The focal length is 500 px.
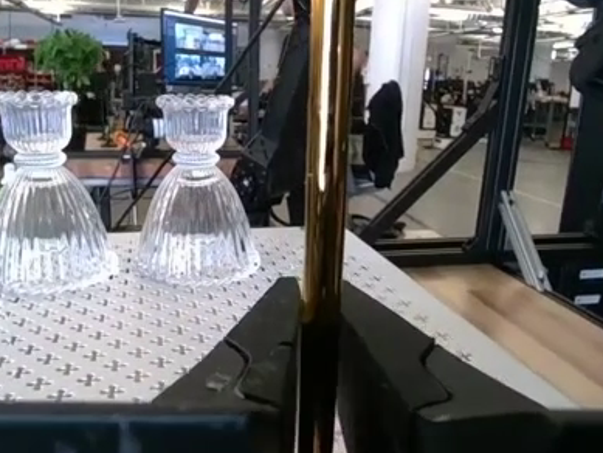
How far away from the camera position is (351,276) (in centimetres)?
27.9

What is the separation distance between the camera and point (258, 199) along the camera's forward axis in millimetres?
662

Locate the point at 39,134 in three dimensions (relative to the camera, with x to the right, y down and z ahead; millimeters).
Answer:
(-124, -44, 229)

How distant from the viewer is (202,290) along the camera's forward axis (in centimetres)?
25.1

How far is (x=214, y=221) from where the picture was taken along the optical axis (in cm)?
26.7

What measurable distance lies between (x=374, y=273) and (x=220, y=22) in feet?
9.402

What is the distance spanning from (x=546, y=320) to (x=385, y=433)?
0.603m

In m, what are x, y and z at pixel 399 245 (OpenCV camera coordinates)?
(0.149, 0.030, 0.787)

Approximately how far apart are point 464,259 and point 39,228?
0.655 m

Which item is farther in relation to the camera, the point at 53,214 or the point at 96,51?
the point at 96,51

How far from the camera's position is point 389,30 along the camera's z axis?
393.4 cm

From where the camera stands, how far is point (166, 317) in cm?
21.9

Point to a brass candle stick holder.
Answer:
(321, 204)

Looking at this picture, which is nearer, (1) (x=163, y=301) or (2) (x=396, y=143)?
(1) (x=163, y=301)

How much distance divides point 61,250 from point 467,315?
1.619 ft

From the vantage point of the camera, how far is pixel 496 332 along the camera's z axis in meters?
0.565

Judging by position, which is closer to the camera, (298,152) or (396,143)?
(298,152)

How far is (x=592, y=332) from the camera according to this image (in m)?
0.576
